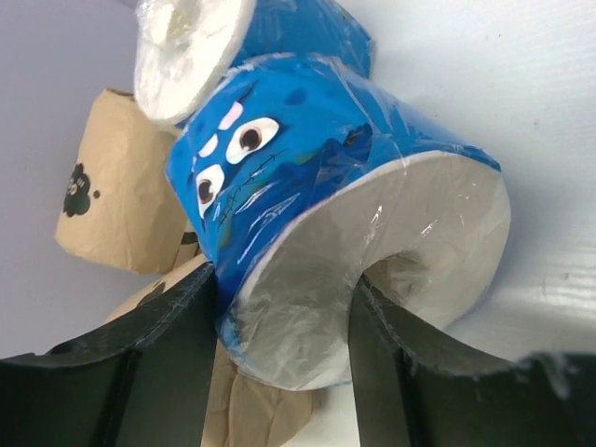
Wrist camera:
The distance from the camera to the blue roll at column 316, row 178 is 11.0 centimeters.
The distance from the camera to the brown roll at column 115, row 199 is 27.6 centimeters.
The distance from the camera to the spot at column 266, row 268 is 11.0 centimeters.
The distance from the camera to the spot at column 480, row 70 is 20.4 centimeters.
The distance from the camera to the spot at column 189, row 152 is 14.3 centimeters.
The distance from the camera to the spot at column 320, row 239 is 11.2 centimeters.
